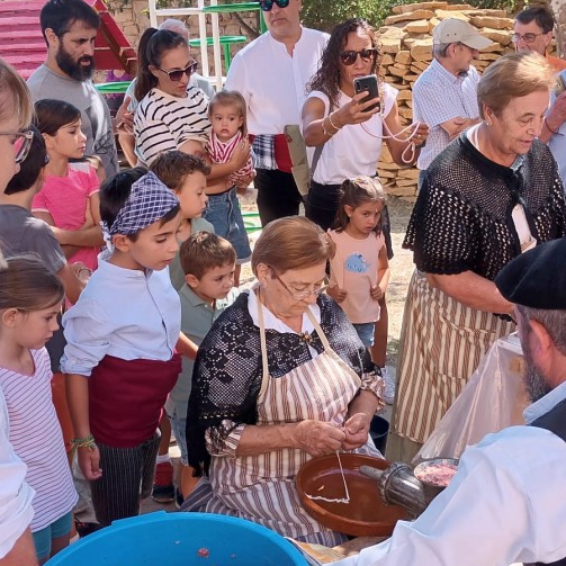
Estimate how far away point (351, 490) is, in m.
2.436
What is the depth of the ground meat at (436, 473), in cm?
224.4
